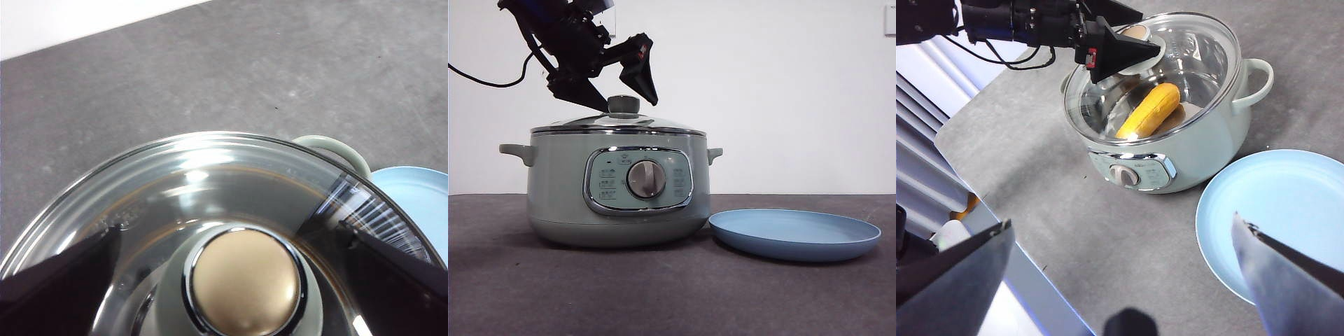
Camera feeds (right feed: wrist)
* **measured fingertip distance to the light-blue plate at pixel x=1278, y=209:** 321mm
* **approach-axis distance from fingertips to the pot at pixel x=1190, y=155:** 246mm
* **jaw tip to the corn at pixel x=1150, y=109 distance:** 338mm
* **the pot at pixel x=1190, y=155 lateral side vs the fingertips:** right
